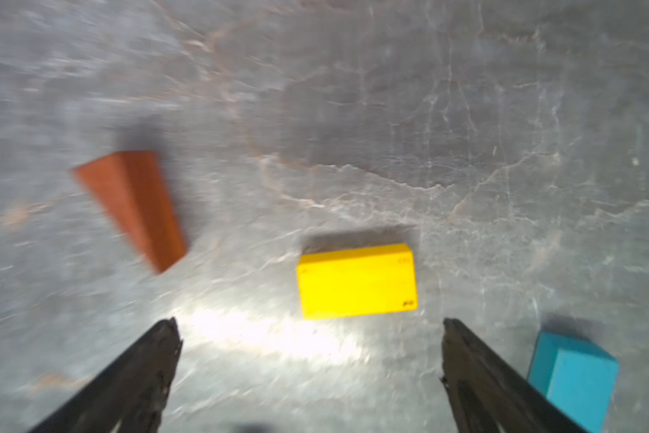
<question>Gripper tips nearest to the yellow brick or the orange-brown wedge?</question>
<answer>The yellow brick</answer>
